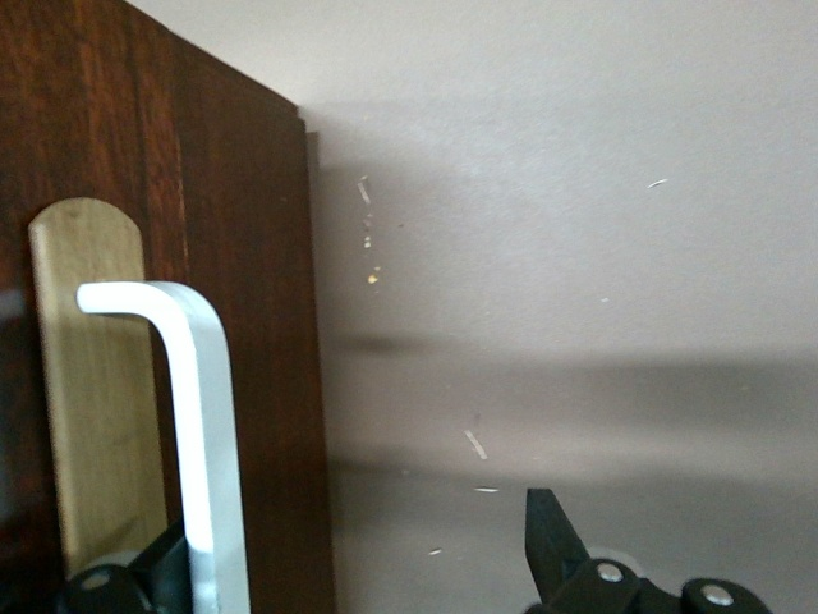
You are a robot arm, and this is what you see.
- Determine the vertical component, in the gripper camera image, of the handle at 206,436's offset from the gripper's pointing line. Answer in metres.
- up 0.038 meters
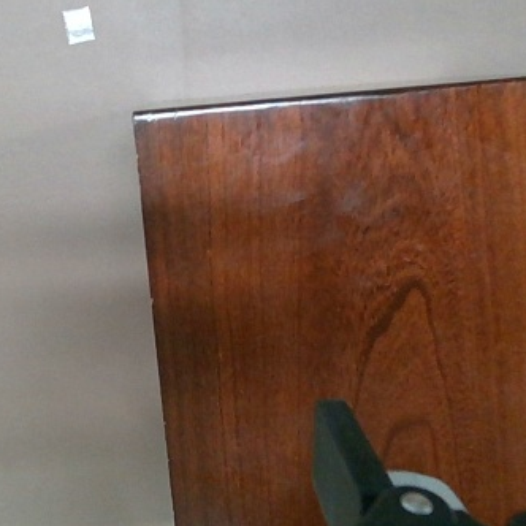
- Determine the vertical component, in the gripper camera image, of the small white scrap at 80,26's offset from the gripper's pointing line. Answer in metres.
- up 0.166 meters
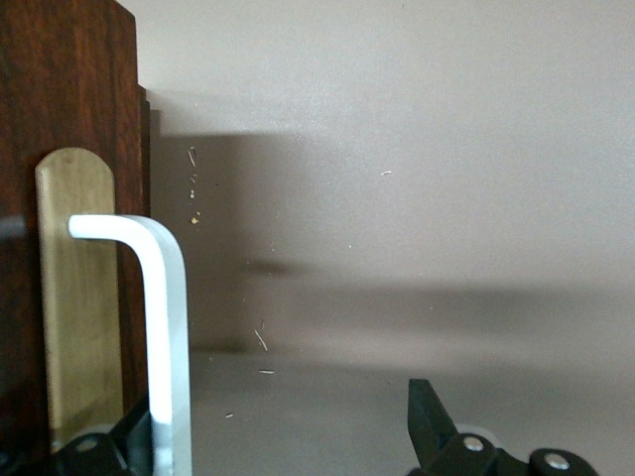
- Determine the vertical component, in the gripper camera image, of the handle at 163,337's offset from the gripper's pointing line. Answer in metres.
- up 0.037 meters
